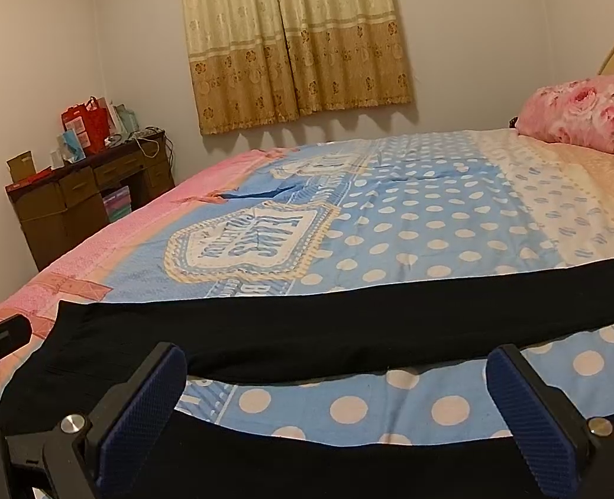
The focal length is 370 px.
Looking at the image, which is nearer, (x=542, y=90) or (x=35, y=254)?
(x=542, y=90)

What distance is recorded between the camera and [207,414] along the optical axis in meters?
0.31

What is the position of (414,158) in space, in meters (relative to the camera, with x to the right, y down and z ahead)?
(0.323, -0.273, 1.041)

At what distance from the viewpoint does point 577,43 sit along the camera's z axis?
1.34 m

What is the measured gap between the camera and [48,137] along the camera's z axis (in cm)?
205.2

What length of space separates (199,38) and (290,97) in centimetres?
83.3

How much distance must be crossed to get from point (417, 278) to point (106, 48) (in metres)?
3.21

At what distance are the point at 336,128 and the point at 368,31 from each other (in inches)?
27.44

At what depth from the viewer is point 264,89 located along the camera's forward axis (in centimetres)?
224.6

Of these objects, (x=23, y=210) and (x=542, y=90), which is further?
(x=23, y=210)

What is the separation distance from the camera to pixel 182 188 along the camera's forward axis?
1.24 meters

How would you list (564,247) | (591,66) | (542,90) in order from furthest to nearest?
(591,66)
(542,90)
(564,247)

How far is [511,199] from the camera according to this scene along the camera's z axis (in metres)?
0.62

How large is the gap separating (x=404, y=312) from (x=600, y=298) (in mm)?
235

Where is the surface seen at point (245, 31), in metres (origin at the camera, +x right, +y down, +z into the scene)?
(-0.436, -1.455, 2.108)

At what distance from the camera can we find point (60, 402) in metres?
0.33

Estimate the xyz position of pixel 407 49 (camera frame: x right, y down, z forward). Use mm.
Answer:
(619, -1263, 1988)

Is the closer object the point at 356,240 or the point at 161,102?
the point at 356,240

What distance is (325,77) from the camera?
2142mm

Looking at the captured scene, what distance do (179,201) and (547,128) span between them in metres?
1.24

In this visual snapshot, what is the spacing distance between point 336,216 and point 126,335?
0.44 meters

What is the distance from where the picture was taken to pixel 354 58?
2.04 metres

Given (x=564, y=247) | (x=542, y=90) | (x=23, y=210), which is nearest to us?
(x=564, y=247)
